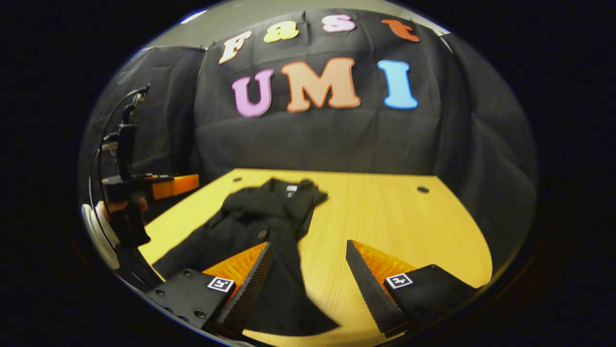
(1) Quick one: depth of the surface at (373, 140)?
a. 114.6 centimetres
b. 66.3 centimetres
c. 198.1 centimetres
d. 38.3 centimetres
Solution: b
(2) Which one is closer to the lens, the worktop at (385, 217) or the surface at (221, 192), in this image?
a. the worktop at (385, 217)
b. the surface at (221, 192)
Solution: a
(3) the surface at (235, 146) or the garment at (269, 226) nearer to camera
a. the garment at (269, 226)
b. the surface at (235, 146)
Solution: a
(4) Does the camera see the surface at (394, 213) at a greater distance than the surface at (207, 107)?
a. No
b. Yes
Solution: a
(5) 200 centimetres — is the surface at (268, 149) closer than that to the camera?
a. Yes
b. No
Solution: a
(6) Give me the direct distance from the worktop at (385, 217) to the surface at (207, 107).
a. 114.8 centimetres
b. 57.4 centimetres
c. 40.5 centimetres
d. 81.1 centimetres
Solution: a
